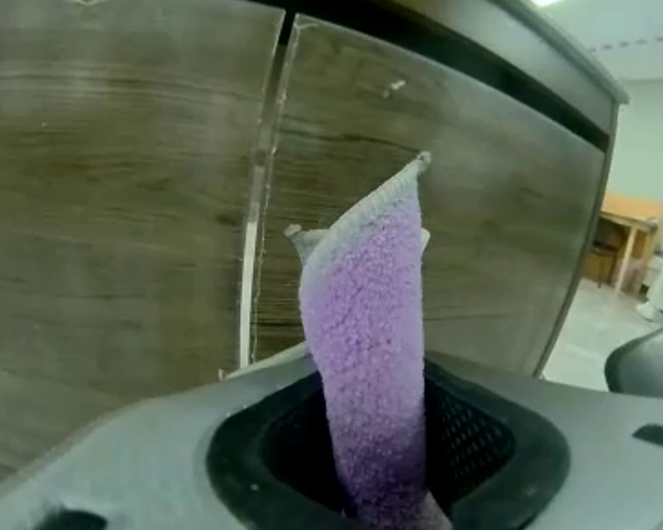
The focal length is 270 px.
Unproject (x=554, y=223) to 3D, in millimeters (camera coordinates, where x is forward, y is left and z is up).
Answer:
(236, -238, 37)

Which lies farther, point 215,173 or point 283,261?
point 283,261

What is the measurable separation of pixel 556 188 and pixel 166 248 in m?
0.344

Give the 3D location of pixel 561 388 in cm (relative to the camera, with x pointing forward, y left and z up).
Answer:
(5.9, -6.1, -3.8)

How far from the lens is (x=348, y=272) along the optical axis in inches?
2.81

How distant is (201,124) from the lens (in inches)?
5.51

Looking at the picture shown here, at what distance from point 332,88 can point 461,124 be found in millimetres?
101

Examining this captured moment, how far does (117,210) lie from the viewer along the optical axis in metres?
0.147

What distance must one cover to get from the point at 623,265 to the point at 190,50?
3.338 m

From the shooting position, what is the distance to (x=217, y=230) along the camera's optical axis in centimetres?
16.7

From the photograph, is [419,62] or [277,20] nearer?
[277,20]

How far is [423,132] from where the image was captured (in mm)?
169

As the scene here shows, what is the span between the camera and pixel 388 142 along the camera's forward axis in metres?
0.167

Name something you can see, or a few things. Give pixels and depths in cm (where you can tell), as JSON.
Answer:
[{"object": "sink cabinet", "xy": [73, 204]}, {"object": "purple cloth", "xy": [368, 348], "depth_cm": 6.8}]

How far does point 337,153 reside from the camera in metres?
0.164

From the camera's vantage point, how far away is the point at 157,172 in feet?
0.474

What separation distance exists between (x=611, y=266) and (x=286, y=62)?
3.431 m
